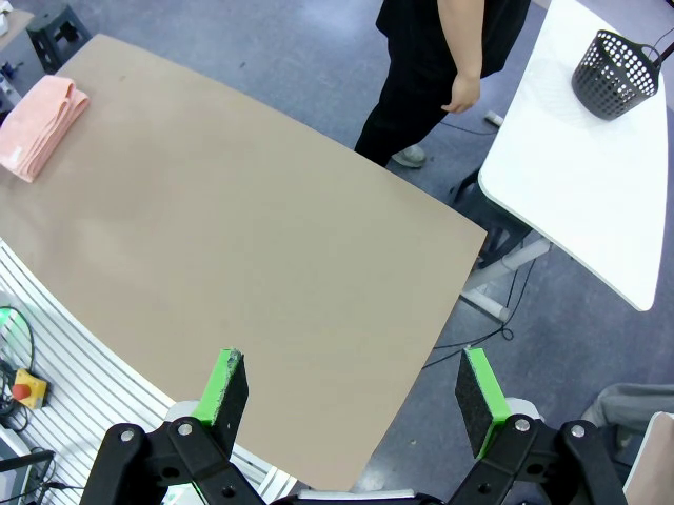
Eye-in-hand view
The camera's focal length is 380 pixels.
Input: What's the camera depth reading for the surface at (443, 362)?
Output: 1.58m from the camera.
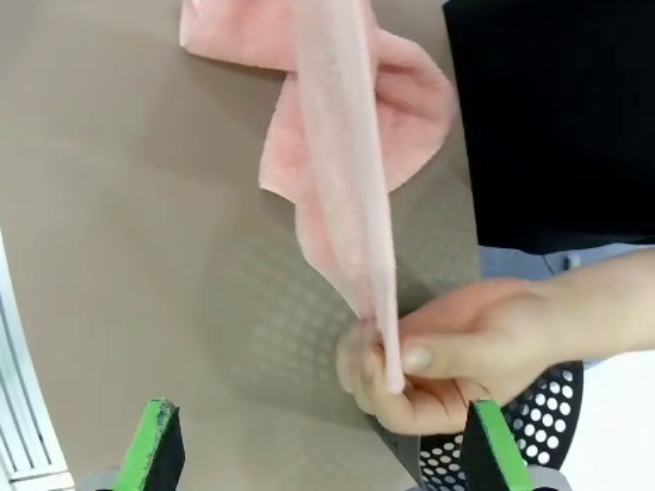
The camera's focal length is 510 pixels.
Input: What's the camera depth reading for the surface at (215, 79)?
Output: 0.55m from the camera.
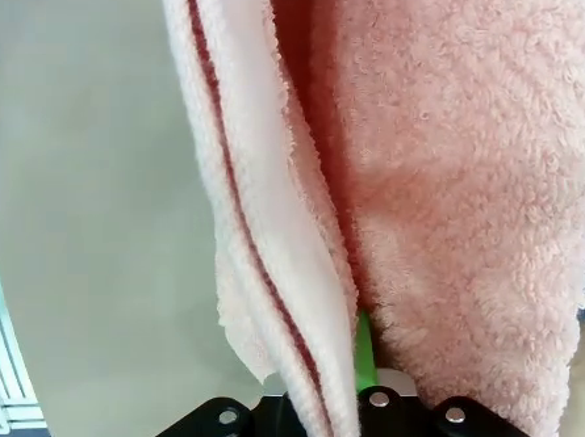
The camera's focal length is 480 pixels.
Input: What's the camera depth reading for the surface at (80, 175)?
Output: 0.46m from the camera.
